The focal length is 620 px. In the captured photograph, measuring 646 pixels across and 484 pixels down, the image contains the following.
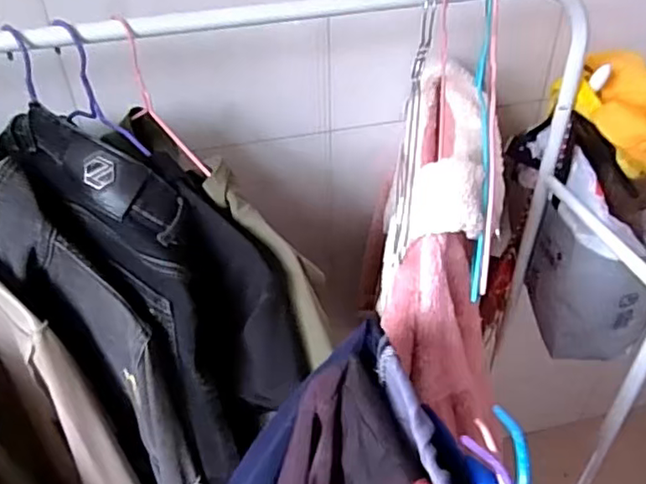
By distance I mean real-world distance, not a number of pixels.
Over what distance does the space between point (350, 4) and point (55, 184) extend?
33.7 cm

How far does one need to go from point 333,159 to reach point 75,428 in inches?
19.16

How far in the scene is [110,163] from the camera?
558mm

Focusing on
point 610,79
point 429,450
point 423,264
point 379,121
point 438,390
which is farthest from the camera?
point 379,121

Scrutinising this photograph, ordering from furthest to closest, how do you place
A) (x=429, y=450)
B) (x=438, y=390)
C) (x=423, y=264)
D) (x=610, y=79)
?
(x=610, y=79)
(x=438, y=390)
(x=423, y=264)
(x=429, y=450)

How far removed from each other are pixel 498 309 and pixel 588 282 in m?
0.209

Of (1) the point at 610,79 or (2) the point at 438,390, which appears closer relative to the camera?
(2) the point at 438,390

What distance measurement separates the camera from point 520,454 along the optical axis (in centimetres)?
27.3

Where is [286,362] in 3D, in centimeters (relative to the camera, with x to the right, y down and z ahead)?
(-3.7, 12.3, 63.2)

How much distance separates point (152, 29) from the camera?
0.580 meters

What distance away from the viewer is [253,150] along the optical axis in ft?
2.844

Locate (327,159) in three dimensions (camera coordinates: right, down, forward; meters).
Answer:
(0.006, -0.119, 0.898)

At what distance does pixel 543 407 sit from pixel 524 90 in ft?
2.279

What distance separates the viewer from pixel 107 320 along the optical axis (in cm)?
59.8

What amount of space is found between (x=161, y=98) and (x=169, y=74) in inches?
1.30

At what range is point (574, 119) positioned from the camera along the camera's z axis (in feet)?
2.501

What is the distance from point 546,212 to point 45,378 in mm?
643

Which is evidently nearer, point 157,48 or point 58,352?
point 58,352

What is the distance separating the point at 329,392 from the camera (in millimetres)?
520

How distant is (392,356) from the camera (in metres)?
0.477

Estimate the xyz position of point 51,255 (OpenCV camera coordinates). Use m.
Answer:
(-0.256, 0.013, 0.581)

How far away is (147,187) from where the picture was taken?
1.845 feet

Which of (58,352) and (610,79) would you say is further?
(610,79)
